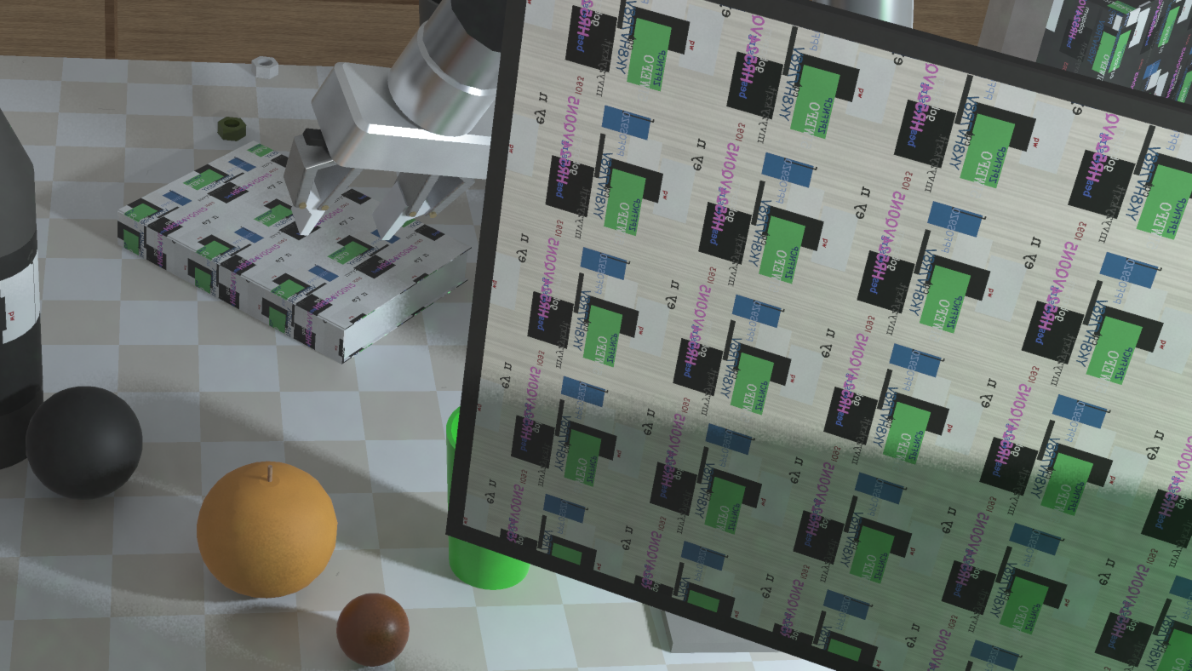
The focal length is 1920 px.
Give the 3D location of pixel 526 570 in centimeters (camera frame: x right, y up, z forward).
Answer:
(-4.1, -13.8, 113.0)

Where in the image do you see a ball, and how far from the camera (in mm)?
(83,443), 1097 mm

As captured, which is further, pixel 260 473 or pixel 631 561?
pixel 260 473

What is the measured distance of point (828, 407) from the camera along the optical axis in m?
0.868

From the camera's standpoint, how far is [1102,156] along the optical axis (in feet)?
2.500

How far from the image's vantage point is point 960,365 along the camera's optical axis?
834 mm

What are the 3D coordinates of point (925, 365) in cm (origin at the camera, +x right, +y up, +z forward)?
(14.4, -1.3, 84.0)

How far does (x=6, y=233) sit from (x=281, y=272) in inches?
10.57

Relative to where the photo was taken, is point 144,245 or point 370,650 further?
point 144,245

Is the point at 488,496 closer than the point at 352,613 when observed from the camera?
Yes

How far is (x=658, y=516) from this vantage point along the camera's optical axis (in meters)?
0.936

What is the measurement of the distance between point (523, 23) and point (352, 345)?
1.643ft

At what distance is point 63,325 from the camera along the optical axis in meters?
1.274

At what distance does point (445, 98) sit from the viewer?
41.86 inches

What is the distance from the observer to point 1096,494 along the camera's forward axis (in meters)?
0.843

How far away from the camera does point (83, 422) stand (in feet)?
3.605

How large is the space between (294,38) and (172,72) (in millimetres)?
1582

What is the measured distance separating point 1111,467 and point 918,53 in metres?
0.205
